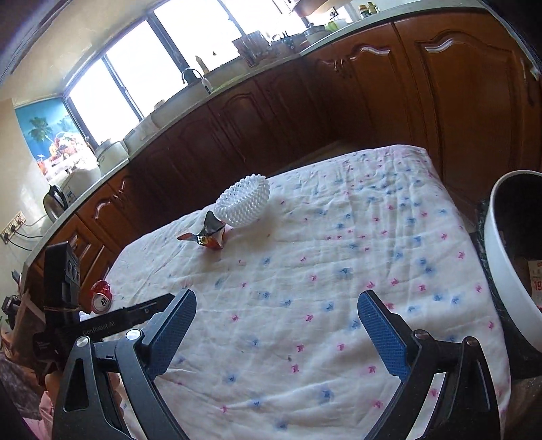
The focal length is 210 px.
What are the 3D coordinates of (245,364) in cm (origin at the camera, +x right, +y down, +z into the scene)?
(-2.6, 12.0, 15.9)

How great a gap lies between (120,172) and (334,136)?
1.515 metres

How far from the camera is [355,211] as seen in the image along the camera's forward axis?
23.0cm

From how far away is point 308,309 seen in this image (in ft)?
0.572

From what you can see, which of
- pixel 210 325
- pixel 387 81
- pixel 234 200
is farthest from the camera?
pixel 387 81

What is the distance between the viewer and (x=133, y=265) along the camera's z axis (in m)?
0.448

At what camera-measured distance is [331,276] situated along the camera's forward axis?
0.612ft

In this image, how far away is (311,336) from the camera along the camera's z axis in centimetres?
15.4

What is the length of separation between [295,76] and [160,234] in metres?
1.262

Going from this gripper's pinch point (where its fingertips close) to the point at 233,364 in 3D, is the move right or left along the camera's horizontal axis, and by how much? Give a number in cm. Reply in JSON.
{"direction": "left", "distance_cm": 3.9}

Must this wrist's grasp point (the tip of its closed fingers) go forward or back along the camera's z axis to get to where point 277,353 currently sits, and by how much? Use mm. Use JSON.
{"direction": "forward", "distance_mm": 27}

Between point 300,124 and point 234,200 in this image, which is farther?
point 300,124

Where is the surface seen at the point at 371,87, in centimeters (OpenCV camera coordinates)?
(41.1, -61.9, 66.7)

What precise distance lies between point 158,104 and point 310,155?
144.6 centimetres

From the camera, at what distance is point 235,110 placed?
1169 millimetres

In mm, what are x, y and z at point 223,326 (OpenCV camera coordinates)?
(-55, 101, 203)

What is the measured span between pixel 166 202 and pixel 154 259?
46.58 inches

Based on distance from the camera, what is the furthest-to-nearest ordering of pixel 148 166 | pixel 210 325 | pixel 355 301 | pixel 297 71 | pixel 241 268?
pixel 148 166, pixel 297 71, pixel 241 268, pixel 210 325, pixel 355 301

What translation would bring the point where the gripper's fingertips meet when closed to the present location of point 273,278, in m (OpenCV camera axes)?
(-0.003, 0.013, 0.091)

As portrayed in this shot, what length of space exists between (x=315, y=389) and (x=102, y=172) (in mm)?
1801

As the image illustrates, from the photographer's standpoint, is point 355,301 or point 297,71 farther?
point 297,71

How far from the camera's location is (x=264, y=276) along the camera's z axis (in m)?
0.228

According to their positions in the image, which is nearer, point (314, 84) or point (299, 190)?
point (299, 190)

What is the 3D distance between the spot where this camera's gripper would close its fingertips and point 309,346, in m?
0.065

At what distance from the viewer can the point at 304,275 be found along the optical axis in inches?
7.99

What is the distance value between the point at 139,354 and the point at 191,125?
142.3 cm

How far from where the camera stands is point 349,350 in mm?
130
